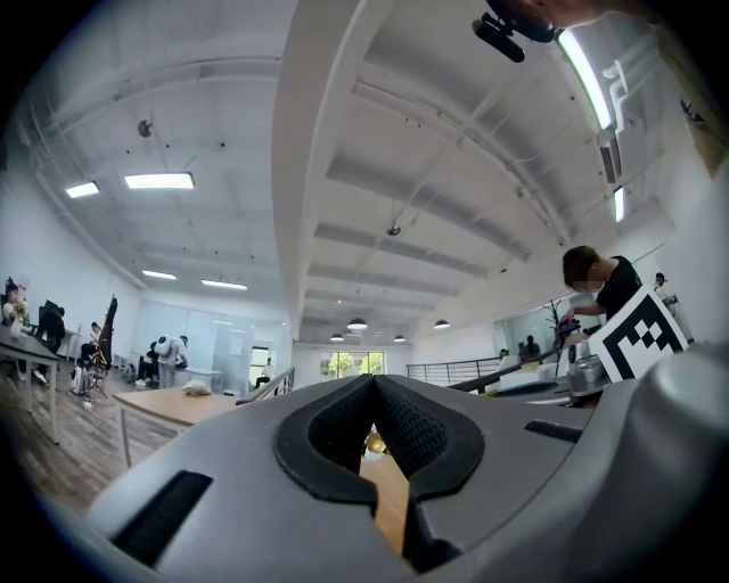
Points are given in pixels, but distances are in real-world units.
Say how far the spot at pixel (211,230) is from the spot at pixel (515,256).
752 cm.
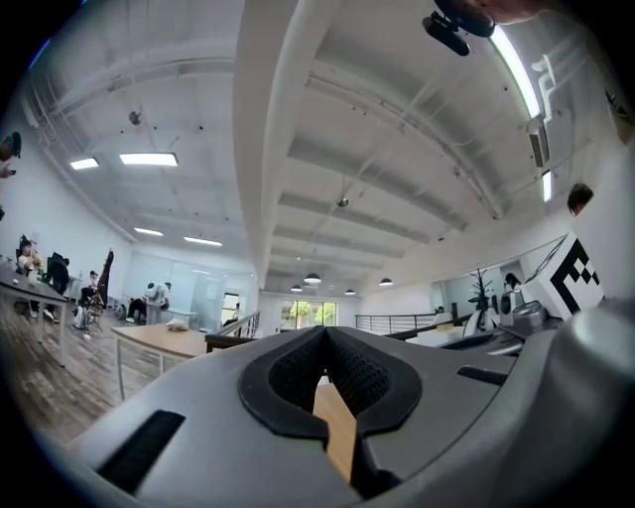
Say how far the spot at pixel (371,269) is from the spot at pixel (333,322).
309 cm.
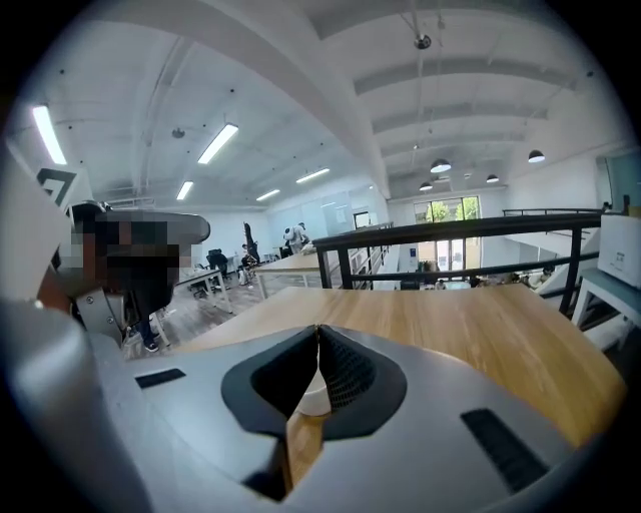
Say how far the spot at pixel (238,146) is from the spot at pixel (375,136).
376 cm.
